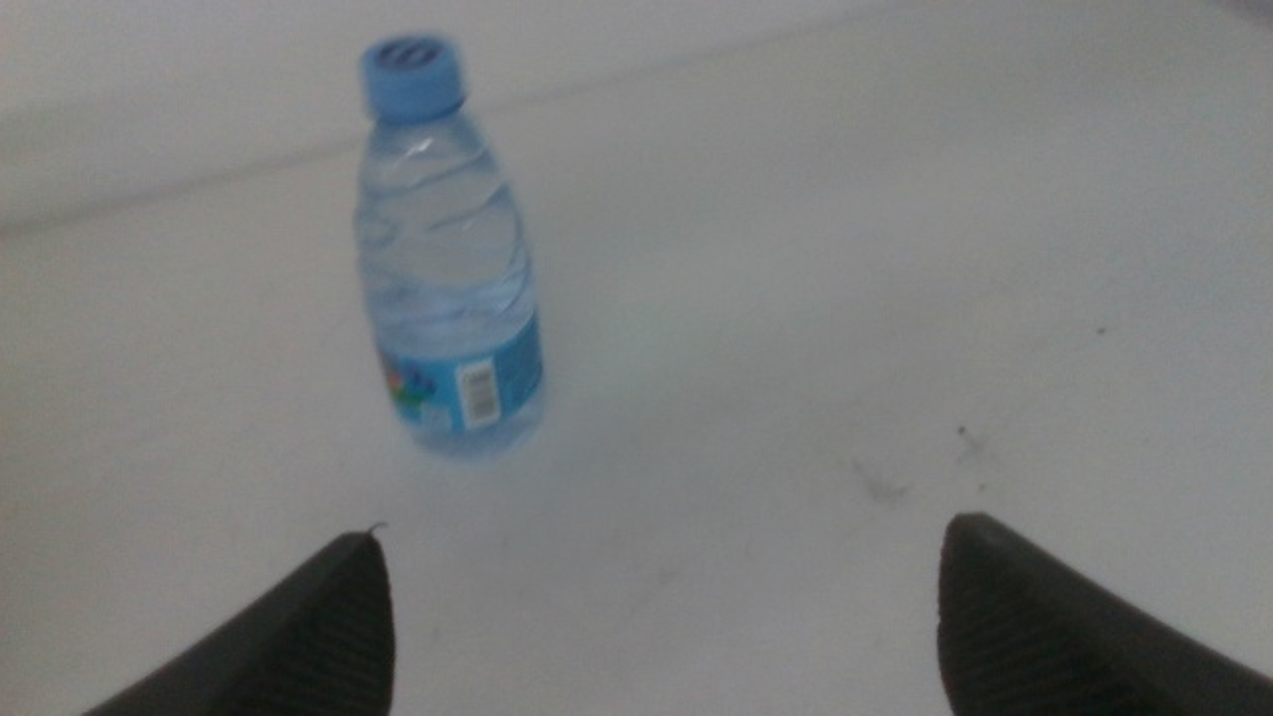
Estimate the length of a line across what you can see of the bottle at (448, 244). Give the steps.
Real size ≈ 5.9 cm
Edges: (359, 259), (522, 233)
Size in the image = √((522 − 359)² + (259 − 233)²) = 165 px
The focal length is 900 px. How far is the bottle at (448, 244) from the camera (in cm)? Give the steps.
Depth = focal length × real size / size in the image = 900 × 5.9 / 165 = 32.2 cm
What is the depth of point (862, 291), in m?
0.46
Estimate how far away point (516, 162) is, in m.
0.55
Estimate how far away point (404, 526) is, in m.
0.36
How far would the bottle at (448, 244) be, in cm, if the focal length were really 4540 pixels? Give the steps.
Depth = focal length × real size / size in the image = 4540 × 5.9 / 165 = 162.3 cm
